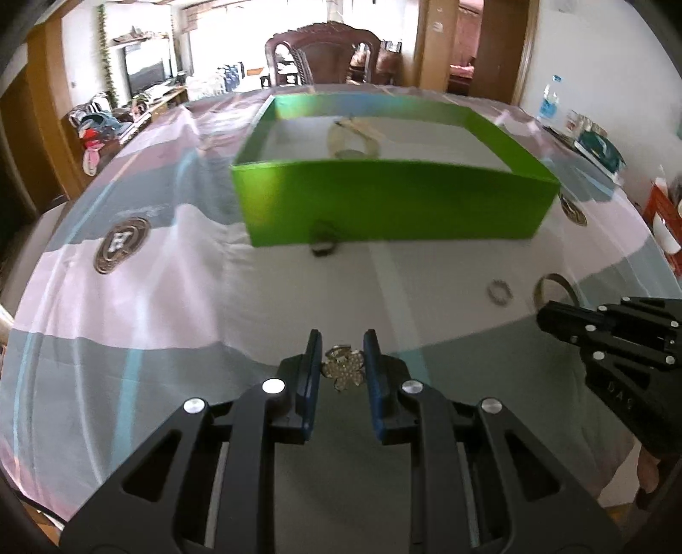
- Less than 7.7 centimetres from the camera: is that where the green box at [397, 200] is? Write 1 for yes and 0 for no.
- 0
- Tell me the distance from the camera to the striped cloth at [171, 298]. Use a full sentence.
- The estimated depth of the striped cloth at [171, 298] from the camera is 16.9 centimetres.
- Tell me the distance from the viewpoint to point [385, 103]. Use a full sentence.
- Seen from the camera, point [385, 103] lies at a depth of 29.4 centimetres.
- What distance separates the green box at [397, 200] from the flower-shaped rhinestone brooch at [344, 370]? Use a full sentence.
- The distance of the green box at [397, 200] from the flower-shaped rhinestone brooch at [344, 370] is about 12.1 centimetres.
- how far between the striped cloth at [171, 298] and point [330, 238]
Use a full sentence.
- The direct distance between the striped cloth at [171, 298] and point [330, 238] works out to 13.4 centimetres.
